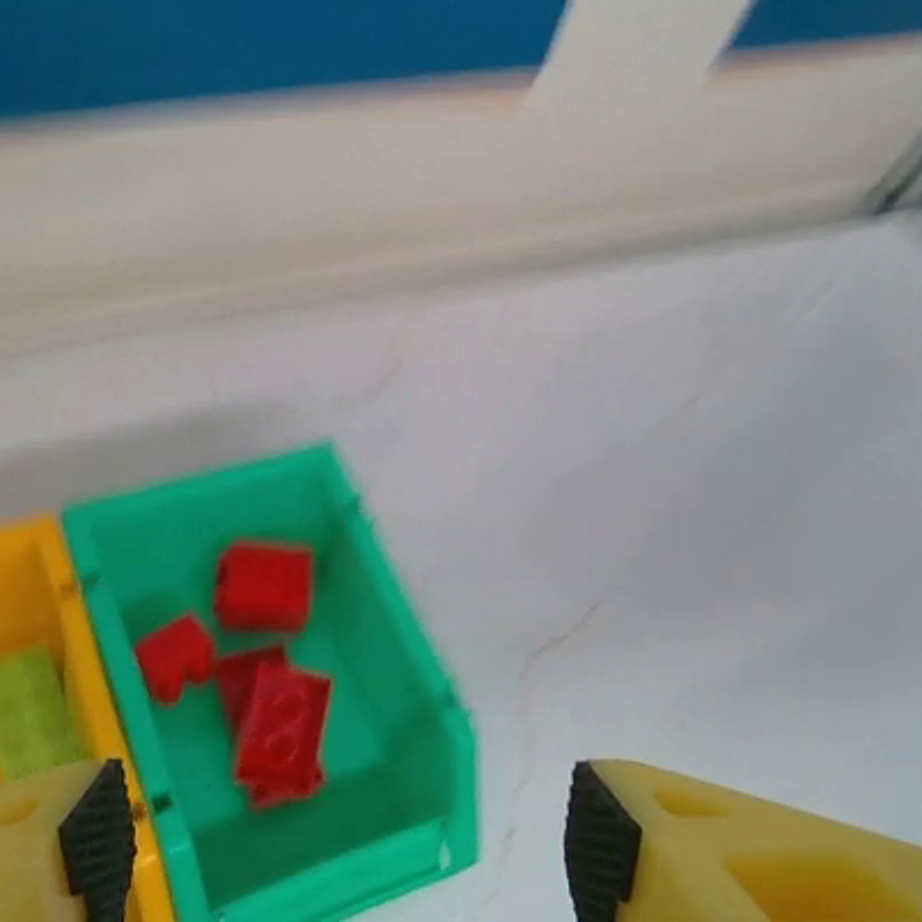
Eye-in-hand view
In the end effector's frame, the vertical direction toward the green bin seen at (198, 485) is down.
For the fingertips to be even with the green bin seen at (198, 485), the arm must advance 0.27 m.
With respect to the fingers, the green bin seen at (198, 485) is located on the left.
